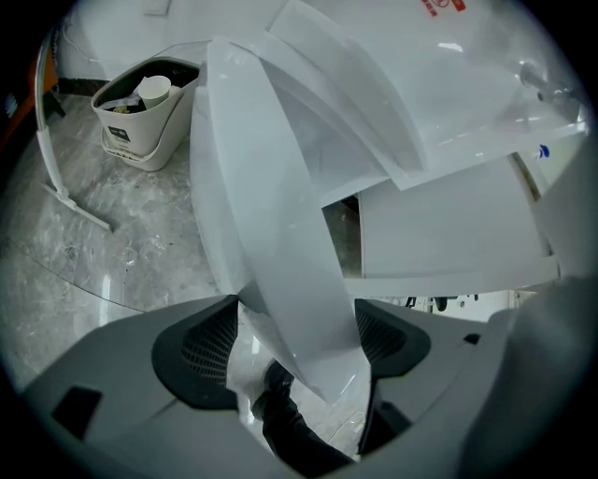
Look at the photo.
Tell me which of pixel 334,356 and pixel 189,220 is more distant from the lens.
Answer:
Pixel 189,220 is further away.
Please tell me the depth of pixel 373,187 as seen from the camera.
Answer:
About 19.7 inches from the camera.
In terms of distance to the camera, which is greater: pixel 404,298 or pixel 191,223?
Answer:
Looks like pixel 404,298.
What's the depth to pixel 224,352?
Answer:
Roughly 2.5 inches.
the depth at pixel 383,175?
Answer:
9.0 inches.
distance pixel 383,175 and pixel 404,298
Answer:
~62.8 inches
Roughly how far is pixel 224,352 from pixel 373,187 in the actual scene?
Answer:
23.9 inches
